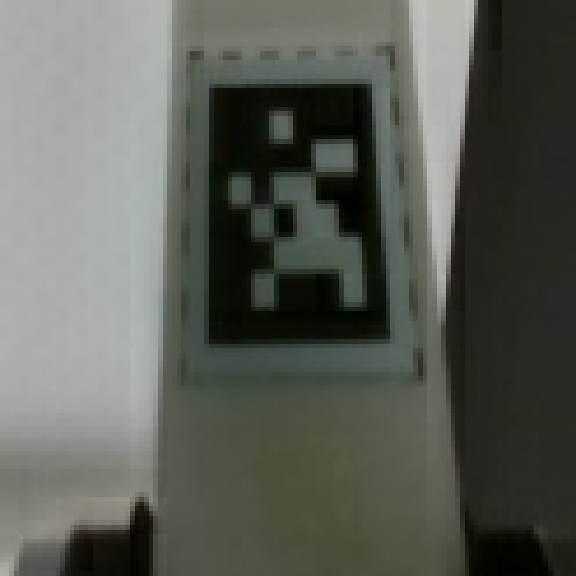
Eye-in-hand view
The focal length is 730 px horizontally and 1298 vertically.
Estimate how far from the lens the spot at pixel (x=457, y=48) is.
approx. 18.9 centimetres
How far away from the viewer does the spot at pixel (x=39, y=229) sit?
approx. 20.7 centimetres
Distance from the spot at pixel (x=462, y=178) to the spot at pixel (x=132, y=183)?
approx. 10.1 centimetres
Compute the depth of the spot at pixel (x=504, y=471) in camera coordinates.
approx. 26.1 centimetres
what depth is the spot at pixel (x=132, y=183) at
approx. 20.9 centimetres
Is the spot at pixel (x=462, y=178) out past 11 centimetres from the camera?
yes
